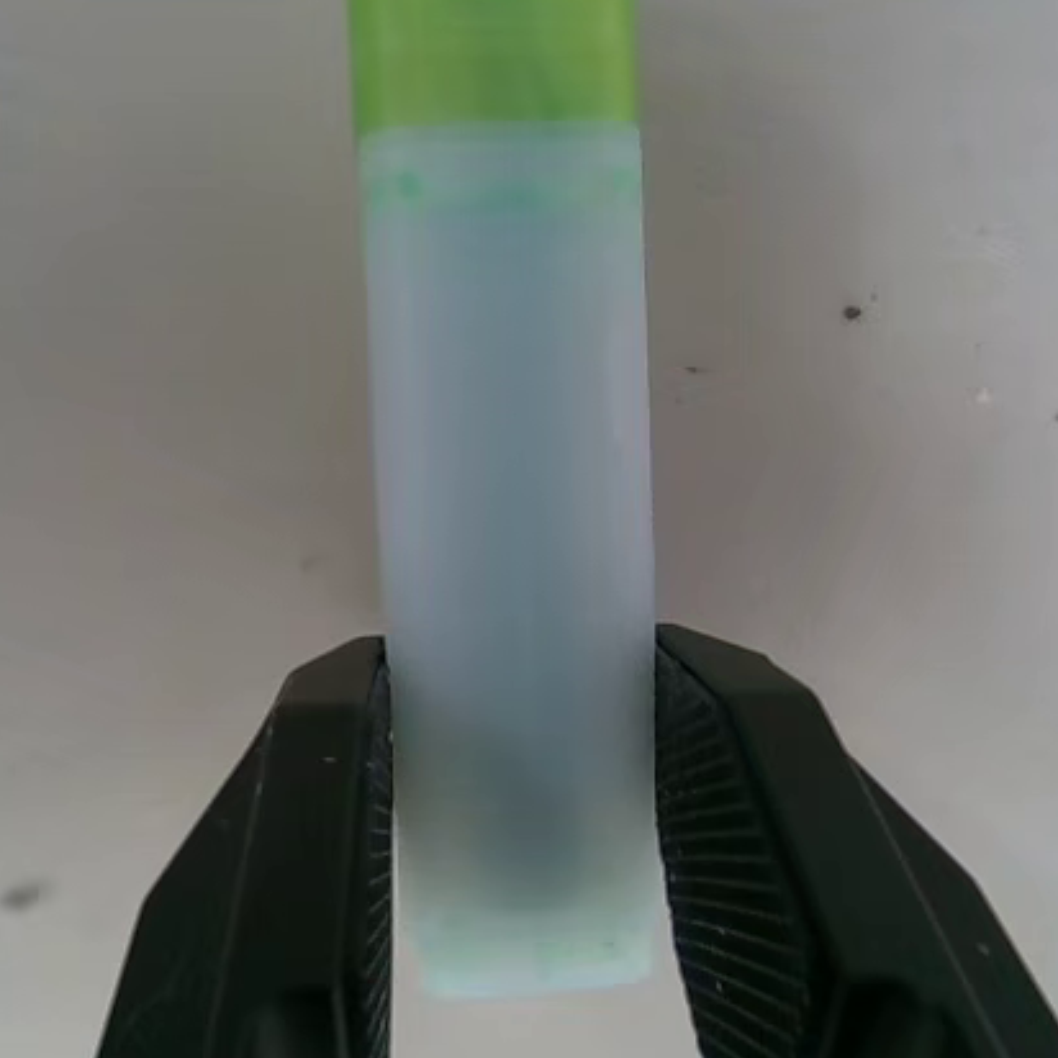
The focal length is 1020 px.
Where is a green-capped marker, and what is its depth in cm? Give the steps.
Pixel: (507, 548)
Edges: (377, 478), (648, 466)
Apparent size = sqrt((648 - 377)^2 + (478 - 466)^2) = 271 px
Real size ≈ 2.3 cm
Distance = focal length * real size / apparent size = 1020 * 2.3 / 271 = 8.7 cm
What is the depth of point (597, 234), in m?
0.08
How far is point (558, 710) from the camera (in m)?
0.09
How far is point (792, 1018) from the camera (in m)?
0.06
